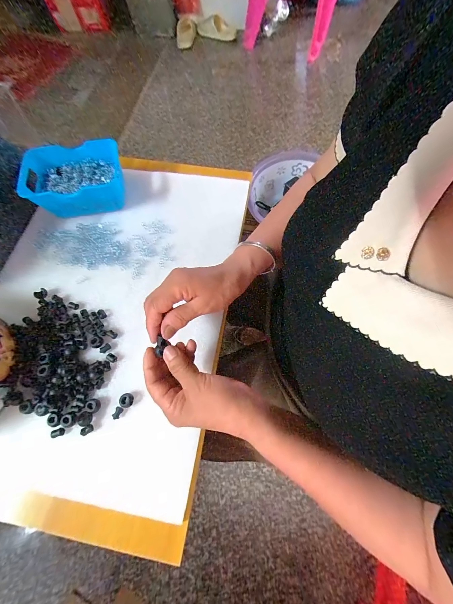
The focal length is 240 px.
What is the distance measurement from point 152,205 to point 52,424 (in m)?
0.367

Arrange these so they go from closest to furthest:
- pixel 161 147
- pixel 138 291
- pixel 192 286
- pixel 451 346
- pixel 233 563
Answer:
pixel 451 346 → pixel 192 286 → pixel 138 291 → pixel 233 563 → pixel 161 147

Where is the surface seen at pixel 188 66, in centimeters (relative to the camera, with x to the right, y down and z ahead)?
(-19.4, -119.8, 123.6)

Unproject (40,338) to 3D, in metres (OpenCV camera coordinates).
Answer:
(-0.264, 0.052, 0.346)

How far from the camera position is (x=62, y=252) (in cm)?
40.6

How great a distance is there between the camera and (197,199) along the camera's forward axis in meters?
0.441

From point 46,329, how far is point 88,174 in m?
0.268

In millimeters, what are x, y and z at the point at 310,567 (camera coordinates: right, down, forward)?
(223, 706, 646)

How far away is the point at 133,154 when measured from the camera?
3.650 feet

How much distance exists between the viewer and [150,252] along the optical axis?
40.3 cm

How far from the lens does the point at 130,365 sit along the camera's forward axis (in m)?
0.346

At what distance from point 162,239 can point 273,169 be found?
1.699ft

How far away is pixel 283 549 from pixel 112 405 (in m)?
0.700

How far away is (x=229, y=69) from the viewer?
1301 millimetres

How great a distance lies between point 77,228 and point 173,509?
0.439m

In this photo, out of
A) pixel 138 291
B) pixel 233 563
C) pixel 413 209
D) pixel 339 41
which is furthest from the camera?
pixel 339 41

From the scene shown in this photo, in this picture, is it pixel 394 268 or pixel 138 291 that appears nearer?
pixel 394 268

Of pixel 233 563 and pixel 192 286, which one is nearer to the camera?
pixel 192 286

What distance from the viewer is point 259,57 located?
1.326 meters

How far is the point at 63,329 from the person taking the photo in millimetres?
355

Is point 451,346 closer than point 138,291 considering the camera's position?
Yes

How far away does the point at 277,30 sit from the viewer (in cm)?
131.4

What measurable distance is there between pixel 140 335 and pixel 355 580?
2.782 ft
